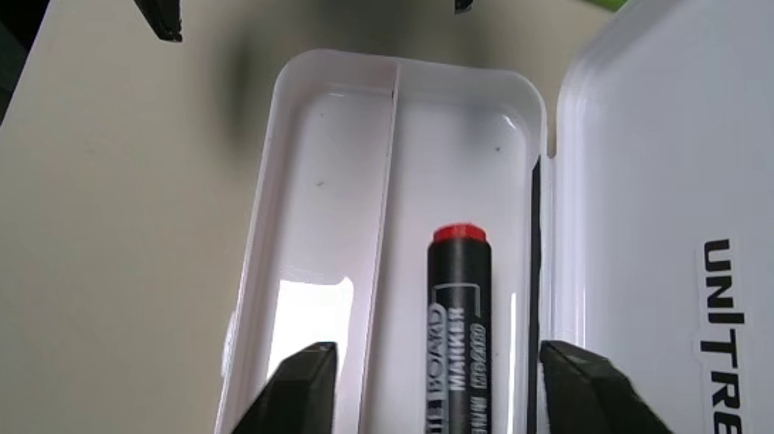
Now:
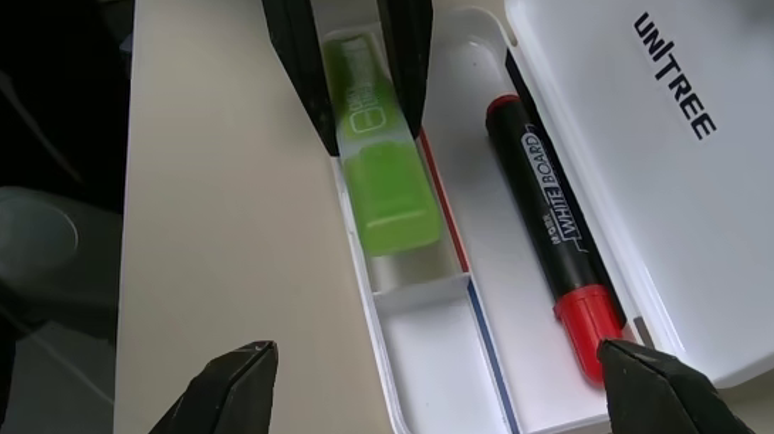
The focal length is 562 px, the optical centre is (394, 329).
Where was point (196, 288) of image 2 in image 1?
out of view
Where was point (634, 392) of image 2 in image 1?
on the gripper
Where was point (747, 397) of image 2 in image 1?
out of view
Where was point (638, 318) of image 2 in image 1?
out of view
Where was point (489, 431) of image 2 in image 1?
out of view
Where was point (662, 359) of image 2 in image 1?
on the gripper
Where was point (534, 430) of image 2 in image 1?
out of view
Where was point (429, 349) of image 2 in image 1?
out of view
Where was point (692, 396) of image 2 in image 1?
on the gripper
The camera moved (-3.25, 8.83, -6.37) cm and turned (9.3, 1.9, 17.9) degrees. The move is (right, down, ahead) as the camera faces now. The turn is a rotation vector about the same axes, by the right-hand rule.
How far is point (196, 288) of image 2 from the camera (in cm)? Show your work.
In image 1: out of view, so can't triangulate
Depth ≈ 21.6 cm
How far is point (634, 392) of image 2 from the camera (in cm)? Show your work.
In image 1: it moves with the camera, so can't triangulate
Depth ≈ 10.6 cm
